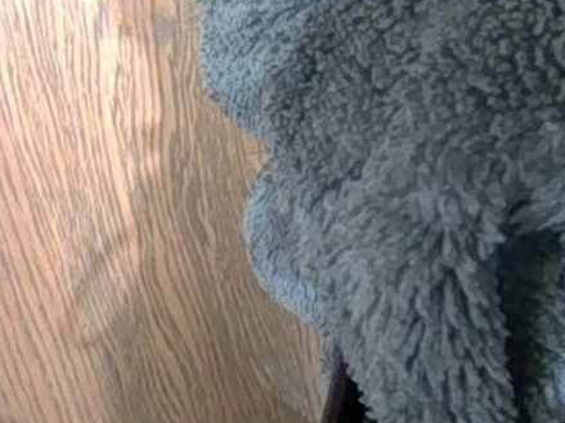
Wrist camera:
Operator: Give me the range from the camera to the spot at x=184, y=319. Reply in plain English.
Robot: Somewhere near 51.1 centimetres.
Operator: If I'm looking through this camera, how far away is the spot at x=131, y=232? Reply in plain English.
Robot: Around 49.5 centimetres.
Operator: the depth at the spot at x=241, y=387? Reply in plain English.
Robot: It's 52.3 centimetres away.
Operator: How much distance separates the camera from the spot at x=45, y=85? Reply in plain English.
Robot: 47.2 centimetres from the camera.
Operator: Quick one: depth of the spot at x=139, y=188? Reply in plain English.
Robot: 48.5 centimetres or so.
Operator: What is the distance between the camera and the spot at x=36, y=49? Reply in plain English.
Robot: That's 46.6 centimetres.
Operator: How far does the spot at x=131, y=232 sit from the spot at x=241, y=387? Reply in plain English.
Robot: ~11.9 centimetres
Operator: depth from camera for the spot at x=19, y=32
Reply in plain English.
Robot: 46.4 centimetres from the camera.
